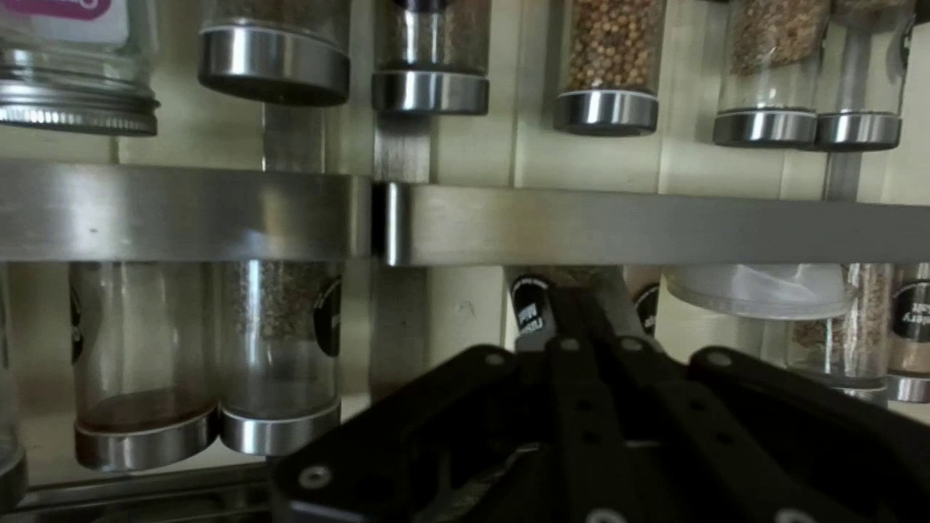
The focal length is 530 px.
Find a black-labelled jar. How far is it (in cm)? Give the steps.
Location: (431, 31)
Endpoints: (375, 55), (488, 58)
Span in pixels = sqrt((488 - 375)^2 + (58 - 55)^2) = 113 px
Real span ≈ 4.0 cm
Depth = focal length * real span / span in pixels = 530 * 4.0 / 113 = 18.8 cm
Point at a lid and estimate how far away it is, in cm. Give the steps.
Location: (59, 107)
Endpoints: (76, 132), (80, 88)
Span in pixels = sqrt((80 - 76)^2 + (132 - 88)^2) = 44 px
Real span ≈ 1.2 cm
Depth = focal length * real span / span in pixels = 530 * 1.2 / 44 = 14.5 cm
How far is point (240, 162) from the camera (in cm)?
21.5
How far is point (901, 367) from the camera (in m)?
0.27
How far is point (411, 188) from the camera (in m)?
0.15
